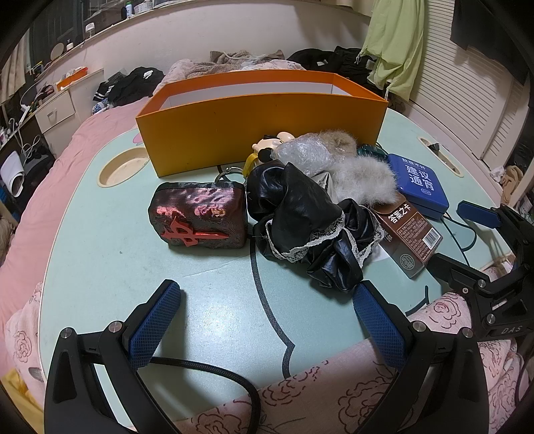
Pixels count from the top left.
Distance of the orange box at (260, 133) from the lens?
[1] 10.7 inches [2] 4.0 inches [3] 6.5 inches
3
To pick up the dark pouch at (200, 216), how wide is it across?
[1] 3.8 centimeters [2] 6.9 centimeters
1
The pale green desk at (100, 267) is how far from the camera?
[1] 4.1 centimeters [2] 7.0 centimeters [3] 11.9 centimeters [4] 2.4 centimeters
3
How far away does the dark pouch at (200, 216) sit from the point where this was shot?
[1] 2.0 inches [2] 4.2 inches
2
